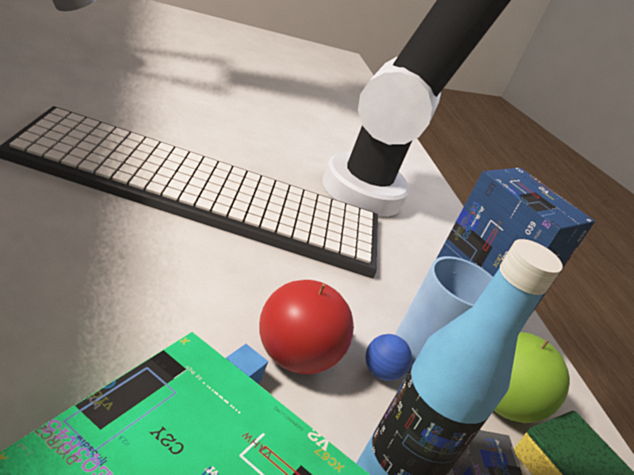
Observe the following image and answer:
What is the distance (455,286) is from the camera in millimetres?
598

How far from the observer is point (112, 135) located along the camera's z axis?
2.399ft

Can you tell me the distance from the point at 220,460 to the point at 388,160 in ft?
1.642

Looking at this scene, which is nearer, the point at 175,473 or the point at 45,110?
the point at 175,473

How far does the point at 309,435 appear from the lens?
40.4cm

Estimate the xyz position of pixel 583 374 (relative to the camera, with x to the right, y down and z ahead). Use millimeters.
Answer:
(860, 443, 1941)

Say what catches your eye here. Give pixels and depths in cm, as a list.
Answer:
- bottle (460, 372): 37.1 cm
- keyboard (197, 188): 69.5 cm

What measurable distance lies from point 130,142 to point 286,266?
0.255 meters

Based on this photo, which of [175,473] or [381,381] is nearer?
[175,473]

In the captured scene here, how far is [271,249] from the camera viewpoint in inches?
26.49

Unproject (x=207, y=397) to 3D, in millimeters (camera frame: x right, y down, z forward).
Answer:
(-73, 107, 402)

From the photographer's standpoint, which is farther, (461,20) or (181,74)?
(181,74)

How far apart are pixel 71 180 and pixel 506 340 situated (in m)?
0.496

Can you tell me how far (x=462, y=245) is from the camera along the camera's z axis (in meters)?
0.643

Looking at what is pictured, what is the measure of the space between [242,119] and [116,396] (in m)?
0.612

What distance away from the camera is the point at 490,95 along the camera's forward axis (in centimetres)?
430.8

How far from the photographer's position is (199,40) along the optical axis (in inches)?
45.15

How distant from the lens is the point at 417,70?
71.4cm
